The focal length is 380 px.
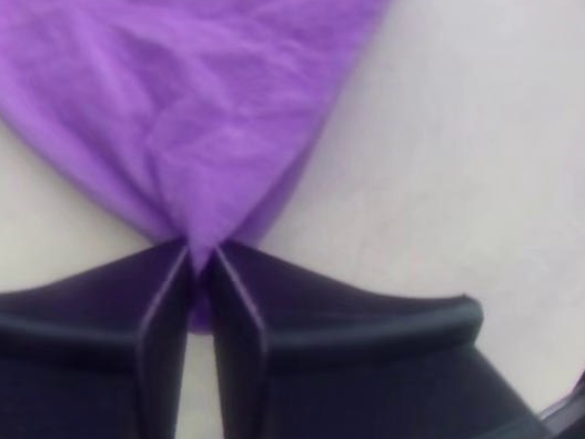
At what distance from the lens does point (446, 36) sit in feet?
0.33

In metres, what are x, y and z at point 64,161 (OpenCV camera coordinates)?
(-0.076, -0.017, 0.110)

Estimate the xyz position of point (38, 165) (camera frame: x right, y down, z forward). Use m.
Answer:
(-0.101, -0.019, 0.127)

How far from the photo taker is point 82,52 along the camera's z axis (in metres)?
0.10

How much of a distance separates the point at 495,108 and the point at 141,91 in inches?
4.34

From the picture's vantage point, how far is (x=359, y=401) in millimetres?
41

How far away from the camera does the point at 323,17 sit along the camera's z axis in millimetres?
96

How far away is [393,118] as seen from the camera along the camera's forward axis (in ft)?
0.36

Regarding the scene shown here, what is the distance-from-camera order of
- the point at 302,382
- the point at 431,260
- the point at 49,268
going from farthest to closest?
the point at 49,268
the point at 431,260
the point at 302,382

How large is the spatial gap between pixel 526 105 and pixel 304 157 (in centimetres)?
7.5

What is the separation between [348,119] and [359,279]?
5.1 centimetres

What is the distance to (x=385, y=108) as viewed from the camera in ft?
0.35

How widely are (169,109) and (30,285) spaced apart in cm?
11.6

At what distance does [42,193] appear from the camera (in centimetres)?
13.1

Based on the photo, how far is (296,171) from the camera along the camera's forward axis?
11.1cm

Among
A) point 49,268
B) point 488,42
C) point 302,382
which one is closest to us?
point 302,382

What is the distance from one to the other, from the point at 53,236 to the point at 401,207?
0.436 feet

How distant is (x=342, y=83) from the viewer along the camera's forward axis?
0.341ft

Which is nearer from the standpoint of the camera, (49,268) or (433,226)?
(433,226)

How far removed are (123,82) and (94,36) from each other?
0.02m

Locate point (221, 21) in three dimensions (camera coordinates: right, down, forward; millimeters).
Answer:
(-19, -57, 98)

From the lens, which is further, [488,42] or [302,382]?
[488,42]
